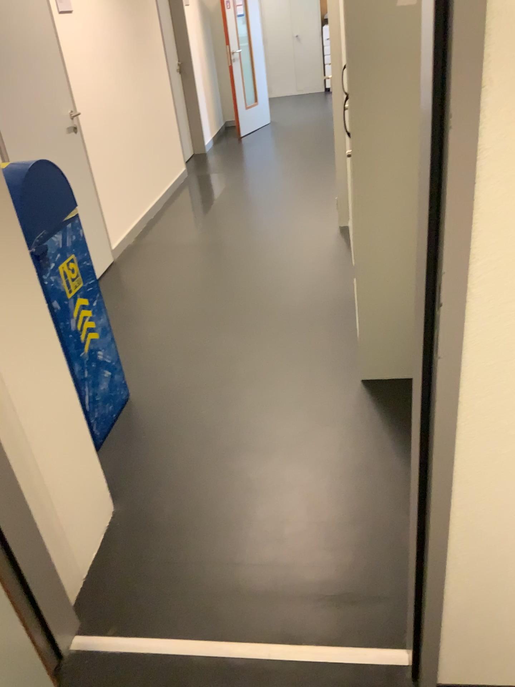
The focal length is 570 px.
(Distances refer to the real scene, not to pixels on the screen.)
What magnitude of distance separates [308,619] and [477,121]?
1330 millimetres

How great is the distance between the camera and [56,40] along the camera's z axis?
132 inches

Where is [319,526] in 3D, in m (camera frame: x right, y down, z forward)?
(0.20, 0.60, 1.82)

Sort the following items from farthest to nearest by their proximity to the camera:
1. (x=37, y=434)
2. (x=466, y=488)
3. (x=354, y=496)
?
1. (x=354, y=496)
2. (x=37, y=434)
3. (x=466, y=488)

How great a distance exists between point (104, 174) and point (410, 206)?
8.89ft

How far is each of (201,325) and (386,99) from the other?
1589mm

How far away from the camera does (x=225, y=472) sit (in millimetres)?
2086

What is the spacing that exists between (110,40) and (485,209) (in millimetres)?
4111

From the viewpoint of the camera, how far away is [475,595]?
3.82ft

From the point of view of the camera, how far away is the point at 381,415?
2283 millimetres

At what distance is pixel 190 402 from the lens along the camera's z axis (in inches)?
98.3

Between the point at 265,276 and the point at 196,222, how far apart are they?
130cm

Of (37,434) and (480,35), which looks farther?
(37,434)

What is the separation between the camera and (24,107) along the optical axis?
302 cm

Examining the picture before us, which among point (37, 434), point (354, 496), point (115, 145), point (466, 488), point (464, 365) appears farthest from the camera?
point (115, 145)

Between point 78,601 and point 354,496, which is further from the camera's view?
point 354,496

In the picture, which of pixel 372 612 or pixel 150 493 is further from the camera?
pixel 150 493

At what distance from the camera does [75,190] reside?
3627 millimetres

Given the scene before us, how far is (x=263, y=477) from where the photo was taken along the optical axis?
2039mm

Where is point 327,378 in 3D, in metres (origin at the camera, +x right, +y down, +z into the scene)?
(0.32, 0.19, 2.55)

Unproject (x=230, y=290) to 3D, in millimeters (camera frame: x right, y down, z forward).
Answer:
(-155, -280, 3469)

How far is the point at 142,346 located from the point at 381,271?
1351mm

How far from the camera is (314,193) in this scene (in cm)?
500
